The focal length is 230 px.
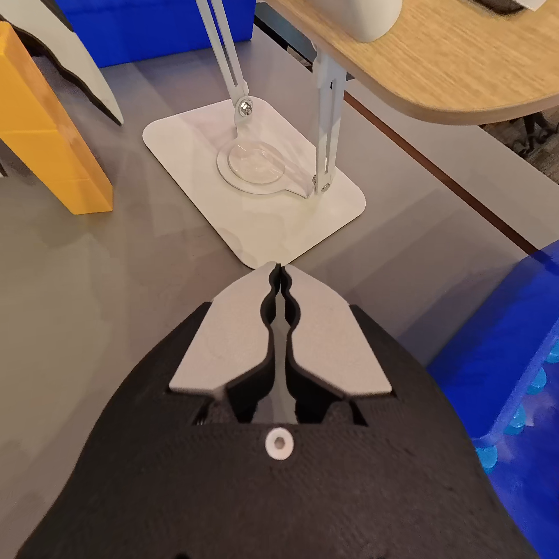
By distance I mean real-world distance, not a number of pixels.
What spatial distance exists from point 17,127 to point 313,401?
220 millimetres

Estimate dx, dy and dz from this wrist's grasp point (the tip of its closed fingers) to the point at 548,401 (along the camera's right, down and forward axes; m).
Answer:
(0.235, 0.114, 0.060)

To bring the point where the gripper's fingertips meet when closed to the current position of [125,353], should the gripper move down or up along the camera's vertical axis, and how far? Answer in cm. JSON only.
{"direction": "down", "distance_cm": 6.2}

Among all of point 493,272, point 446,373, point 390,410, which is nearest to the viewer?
point 390,410

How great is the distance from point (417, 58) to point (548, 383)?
0.957 ft

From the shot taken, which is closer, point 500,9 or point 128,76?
point 500,9

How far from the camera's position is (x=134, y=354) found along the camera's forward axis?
0.172 metres

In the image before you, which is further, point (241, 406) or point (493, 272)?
point (493, 272)

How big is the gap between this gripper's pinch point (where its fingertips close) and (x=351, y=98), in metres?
0.359

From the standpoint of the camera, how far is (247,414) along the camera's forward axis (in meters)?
0.168

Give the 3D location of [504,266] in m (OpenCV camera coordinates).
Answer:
(0.254, -0.015, 0.264)

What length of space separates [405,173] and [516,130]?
9.000 ft

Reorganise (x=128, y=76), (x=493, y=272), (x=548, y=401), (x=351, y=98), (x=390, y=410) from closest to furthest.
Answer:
(x=390, y=410) → (x=548, y=401) → (x=493, y=272) → (x=128, y=76) → (x=351, y=98)

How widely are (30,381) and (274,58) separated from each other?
490 millimetres

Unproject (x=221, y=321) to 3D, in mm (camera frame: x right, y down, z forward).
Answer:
(-21, 16, 87)

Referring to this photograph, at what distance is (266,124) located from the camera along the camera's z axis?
0.294 metres

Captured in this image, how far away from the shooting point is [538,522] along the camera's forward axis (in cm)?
16.6

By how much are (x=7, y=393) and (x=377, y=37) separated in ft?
0.888

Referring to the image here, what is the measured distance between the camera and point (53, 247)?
0.193m

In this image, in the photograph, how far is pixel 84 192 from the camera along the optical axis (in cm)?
18.9

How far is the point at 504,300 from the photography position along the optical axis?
198mm

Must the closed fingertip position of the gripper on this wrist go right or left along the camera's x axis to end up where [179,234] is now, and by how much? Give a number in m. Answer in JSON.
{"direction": "left", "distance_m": 0.093}

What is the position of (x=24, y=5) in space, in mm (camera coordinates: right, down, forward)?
(-165, -177, 152)

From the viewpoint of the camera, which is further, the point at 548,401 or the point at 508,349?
the point at 548,401

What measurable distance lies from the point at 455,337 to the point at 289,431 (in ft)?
0.738

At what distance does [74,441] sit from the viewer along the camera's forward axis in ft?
0.481

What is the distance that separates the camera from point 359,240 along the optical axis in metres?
0.248
